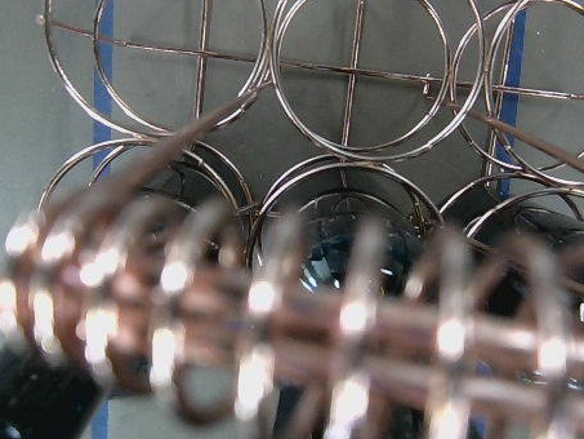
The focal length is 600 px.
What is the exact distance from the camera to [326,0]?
337mm

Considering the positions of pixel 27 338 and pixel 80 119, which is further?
pixel 80 119

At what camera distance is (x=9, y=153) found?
0.355 metres

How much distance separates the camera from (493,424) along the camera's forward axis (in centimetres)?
13.1

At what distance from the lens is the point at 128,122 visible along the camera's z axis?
351 millimetres

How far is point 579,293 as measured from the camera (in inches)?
7.12

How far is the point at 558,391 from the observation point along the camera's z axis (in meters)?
0.106

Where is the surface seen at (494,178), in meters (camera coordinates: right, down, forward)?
(0.118, -0.024, 0.344)

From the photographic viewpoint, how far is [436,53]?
341 millimetres

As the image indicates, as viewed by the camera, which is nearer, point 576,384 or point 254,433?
point 576,384

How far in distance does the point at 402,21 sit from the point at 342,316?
285 mm

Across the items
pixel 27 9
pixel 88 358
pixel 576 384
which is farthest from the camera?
pixel 27 9

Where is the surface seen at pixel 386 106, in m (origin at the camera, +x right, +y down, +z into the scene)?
(0.055, -0.066, 0.347)

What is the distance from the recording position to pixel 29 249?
0.437ft

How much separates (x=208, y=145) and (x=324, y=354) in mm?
279

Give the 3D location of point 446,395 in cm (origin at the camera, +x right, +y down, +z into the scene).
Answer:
(2.8, 3.2, 10.8)

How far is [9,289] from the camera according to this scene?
131mm

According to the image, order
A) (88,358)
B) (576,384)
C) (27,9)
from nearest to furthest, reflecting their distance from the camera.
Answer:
(576,384)
(88,358)
(27,9)

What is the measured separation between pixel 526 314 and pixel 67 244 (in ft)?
0.403

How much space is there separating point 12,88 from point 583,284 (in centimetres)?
31.5

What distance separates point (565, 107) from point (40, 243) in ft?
1.018

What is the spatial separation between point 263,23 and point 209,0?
41 mm

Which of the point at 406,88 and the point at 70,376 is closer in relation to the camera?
the point at 70,376
